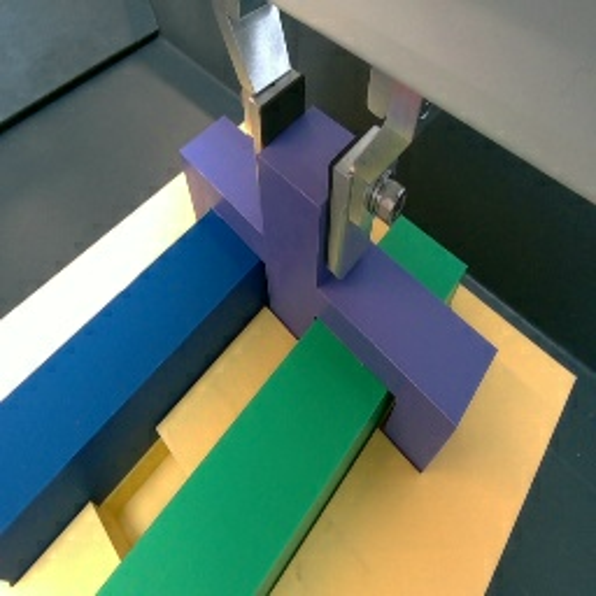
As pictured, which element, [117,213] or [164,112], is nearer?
[117,213]

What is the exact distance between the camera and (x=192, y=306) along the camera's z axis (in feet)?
0.53

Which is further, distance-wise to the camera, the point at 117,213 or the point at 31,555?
the point at 117,213

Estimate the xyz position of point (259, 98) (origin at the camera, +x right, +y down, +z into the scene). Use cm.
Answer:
(-1.1, -5.1, 12.3)

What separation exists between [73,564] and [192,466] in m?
0.05

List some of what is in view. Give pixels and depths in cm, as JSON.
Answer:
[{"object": "long dark-blue bar", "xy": [117, 445], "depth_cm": 15.2}, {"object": "green bar", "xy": [257, 492], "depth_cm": 12.7}]

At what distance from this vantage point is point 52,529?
0.469 ft

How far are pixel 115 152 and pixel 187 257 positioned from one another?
0.21 meters

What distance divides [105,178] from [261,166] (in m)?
0.25

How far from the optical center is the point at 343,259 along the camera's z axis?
13.2 cm

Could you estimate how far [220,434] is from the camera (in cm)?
16.3

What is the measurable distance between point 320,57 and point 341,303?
0.20 metres

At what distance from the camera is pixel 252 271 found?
0.17 m

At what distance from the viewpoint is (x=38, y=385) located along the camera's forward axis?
0.478ft

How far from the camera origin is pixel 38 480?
0.425ft

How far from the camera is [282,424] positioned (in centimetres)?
13.8

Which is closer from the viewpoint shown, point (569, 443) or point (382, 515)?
point (382, 515)

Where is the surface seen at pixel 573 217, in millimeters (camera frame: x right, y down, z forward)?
(164, -35, 209)
